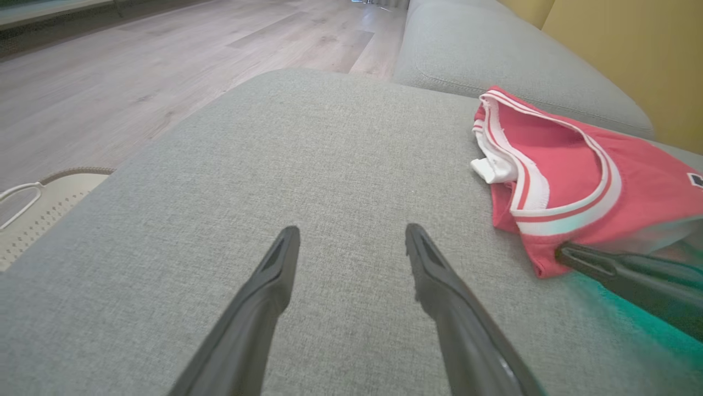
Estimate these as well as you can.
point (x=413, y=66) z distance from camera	23.2 in.
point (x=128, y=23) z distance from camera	64.8 in.
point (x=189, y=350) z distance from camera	5.2 in.
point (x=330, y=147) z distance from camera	9.6 in.
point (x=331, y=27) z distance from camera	81.9 in.
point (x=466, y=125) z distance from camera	11.7 in.
